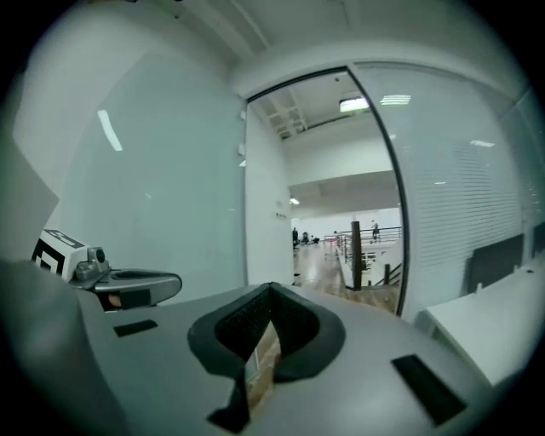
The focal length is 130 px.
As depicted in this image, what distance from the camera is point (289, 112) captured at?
209.8 centimetres

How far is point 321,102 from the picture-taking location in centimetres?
194.0

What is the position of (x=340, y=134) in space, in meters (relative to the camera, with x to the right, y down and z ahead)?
(1.479, -1.824, 2.324)

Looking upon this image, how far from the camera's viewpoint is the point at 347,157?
229.1 cm

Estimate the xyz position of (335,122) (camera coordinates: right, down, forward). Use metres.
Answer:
(1.431, -2.200, 2.357)

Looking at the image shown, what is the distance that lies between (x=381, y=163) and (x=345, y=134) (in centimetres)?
97.1

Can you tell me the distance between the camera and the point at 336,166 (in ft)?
7.924

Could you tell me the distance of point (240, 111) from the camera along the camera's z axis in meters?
0.999

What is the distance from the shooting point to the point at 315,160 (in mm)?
2634

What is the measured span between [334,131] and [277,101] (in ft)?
4.675

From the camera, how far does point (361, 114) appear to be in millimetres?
2023

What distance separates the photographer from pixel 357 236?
2.002 meters

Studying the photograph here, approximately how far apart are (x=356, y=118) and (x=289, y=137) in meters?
1.645

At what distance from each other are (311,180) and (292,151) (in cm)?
90.1

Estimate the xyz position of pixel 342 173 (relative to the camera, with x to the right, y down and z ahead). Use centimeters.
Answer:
(143.9, -92.6, 235.9)

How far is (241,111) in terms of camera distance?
0.997 metres
